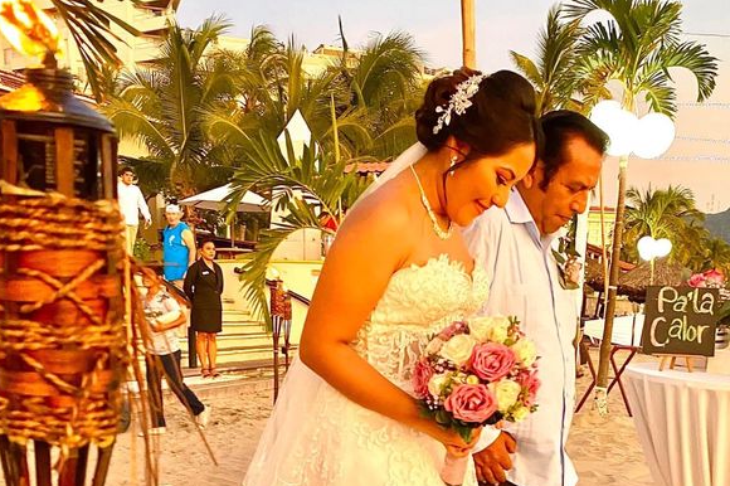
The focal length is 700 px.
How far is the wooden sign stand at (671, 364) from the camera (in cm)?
379.7
